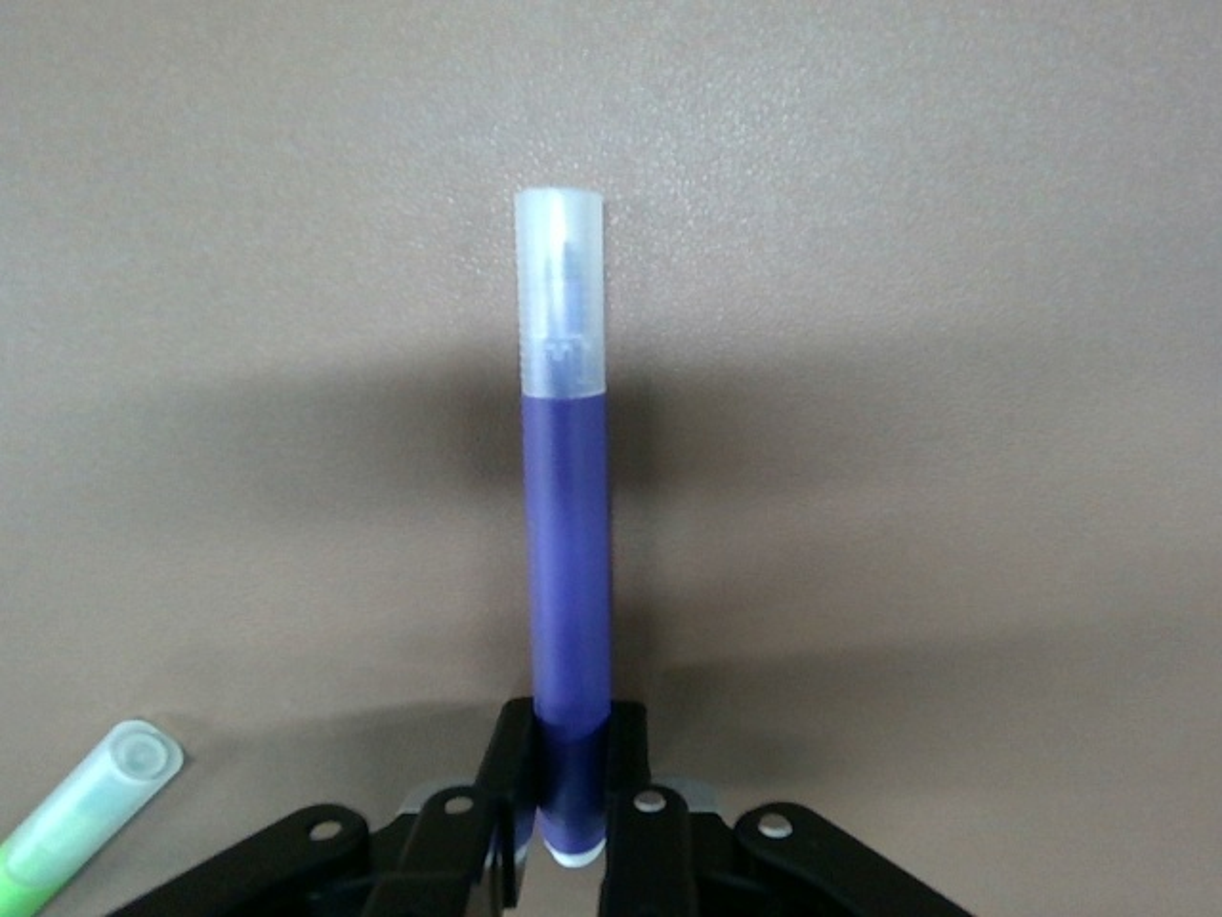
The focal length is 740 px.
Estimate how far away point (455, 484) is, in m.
0.144
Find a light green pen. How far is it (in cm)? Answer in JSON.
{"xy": [77, 824], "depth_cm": 15.1}
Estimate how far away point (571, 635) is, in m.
0.135
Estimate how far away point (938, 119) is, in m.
0.128
